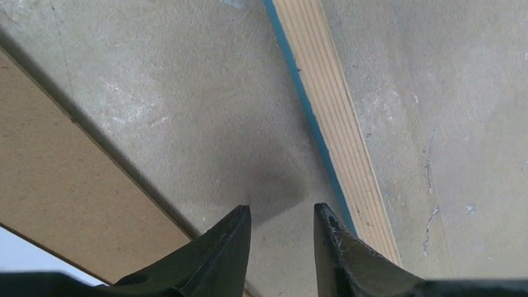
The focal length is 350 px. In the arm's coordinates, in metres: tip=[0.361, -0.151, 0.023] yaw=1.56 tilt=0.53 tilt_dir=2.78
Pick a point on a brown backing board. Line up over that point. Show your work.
Brown backing board: pixel (36, 177)
Going straight down, the gripper lands at: (279, 200)
Error right in the image ≈ -0.091 m
Error up in the image ≈ 0.021 m
Image right, in the arm's axes = (cos(yaw), sin(yaw)) = (cos(1.56), sin(1.56)) = (0.011, 1.000)
Image up, in the arm's axes = (-sin(yaw), cos(yaw)) = (-1.000, 0.011)
Move = error right × image right + error up × image up = -0.091 × (0.011, 1.000) + 0.021 × (-1.000, 0.011) = (-0.022, -0.091) m
New position = tip + move = (0.361, -0.151) + (-0.022, -0.091) = (0.339, -0.242) m
Distance to move = √((-0.022)² + (-0.091)²) = 0.094 m
Already lined up (within 0.02 m)? 0.094 ≥ 0.02, so no
